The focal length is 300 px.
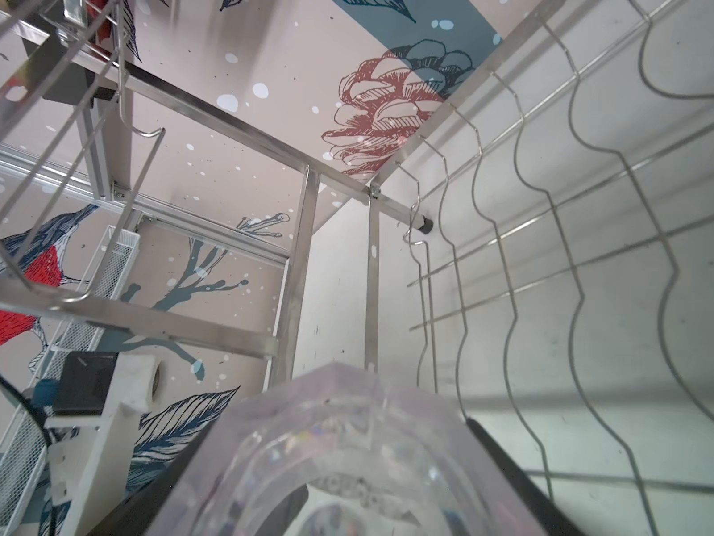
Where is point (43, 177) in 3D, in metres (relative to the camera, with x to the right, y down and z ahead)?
(-0.630, -0.170, 0.570)

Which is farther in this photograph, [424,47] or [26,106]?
[424,47]

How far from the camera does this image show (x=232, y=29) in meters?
0.37

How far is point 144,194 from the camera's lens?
0.65m

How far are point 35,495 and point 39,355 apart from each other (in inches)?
8.19

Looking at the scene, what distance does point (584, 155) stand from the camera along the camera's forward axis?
21.6cm

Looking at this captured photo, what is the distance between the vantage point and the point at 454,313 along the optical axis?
0.26 metres

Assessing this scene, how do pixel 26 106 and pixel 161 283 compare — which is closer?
pixel 26 106

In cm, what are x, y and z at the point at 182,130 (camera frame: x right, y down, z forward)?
(-30.3, -22.3, 50.4)

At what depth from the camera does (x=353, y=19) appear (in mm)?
350

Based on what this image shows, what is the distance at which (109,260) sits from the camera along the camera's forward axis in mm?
560

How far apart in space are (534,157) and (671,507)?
210mm

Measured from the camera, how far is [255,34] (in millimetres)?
371

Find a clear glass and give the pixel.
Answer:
[333, 464]

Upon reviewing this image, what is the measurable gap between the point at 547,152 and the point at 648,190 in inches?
2.90

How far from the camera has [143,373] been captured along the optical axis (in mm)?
170

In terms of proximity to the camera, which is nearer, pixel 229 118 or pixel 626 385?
pixel 626 385

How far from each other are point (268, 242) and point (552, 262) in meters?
0.68
